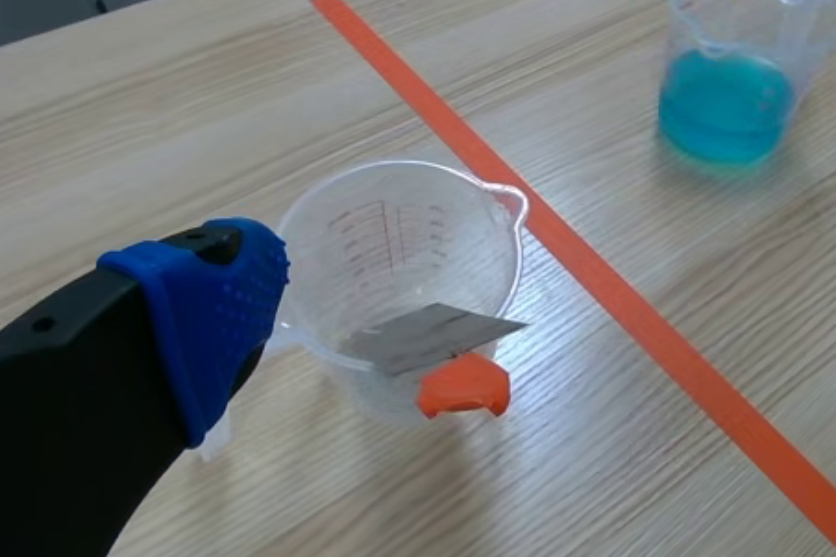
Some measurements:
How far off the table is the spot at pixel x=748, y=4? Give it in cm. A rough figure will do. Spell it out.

six centimetres

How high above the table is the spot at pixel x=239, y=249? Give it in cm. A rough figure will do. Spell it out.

twenty-two centimetres

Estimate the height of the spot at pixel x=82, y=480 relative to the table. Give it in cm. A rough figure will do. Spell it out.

twenty-two centimetres

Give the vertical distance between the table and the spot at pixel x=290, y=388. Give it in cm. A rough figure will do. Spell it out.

zero centimetres

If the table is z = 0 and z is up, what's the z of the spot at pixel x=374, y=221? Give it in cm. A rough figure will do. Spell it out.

six centimetres

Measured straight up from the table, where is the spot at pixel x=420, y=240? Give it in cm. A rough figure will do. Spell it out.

five centimetres

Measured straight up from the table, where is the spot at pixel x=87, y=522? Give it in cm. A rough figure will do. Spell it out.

twenty-two centimetres

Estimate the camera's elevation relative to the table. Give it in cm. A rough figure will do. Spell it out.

thirty centimetres

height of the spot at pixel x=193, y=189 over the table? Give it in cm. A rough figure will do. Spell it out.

zero centimetres

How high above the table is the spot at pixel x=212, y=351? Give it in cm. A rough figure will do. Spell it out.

twenty-two centimetres

